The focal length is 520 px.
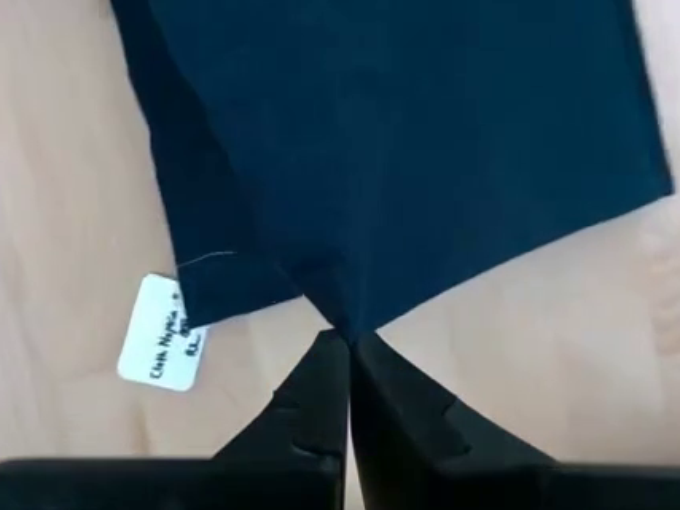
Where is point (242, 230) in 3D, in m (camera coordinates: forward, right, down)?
(0.234, -0.045, -0.011)

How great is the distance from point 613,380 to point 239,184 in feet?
0.664

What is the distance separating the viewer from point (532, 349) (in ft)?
0.829

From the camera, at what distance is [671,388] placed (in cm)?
26.1

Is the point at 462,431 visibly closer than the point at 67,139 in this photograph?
Yes

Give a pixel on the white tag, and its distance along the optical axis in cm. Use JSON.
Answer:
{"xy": [161, 332], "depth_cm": 23.6}

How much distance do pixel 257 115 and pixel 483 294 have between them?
0.133m

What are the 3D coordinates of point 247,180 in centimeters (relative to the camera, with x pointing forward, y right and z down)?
(23.1, -4.2, -3.3)

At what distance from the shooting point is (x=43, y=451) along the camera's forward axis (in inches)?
9.39

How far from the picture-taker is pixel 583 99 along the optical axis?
239mm

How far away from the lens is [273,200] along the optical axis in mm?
233

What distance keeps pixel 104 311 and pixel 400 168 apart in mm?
152

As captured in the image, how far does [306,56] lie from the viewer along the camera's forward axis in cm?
22.7

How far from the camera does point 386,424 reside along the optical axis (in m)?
0.075

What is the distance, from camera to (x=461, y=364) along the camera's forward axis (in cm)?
25.0

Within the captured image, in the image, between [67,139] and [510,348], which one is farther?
[510,348]

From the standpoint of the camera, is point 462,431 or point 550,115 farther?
point 550,115

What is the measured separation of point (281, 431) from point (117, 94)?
8.07 inches
